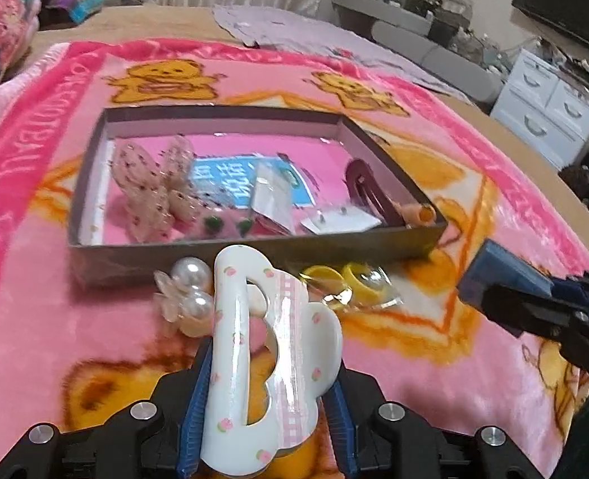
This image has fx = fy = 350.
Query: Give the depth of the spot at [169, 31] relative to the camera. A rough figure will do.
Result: 84 cm.
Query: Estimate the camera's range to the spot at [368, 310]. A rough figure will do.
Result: 24 cm.
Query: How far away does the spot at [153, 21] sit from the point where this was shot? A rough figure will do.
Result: 95 cm.
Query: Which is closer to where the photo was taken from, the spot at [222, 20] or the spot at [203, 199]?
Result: The spot at [203, 199].
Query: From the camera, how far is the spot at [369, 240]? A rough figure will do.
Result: 26 cm.
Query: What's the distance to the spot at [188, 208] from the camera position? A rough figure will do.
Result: 25 cm.
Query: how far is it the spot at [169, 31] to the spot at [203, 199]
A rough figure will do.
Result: 87 cm.
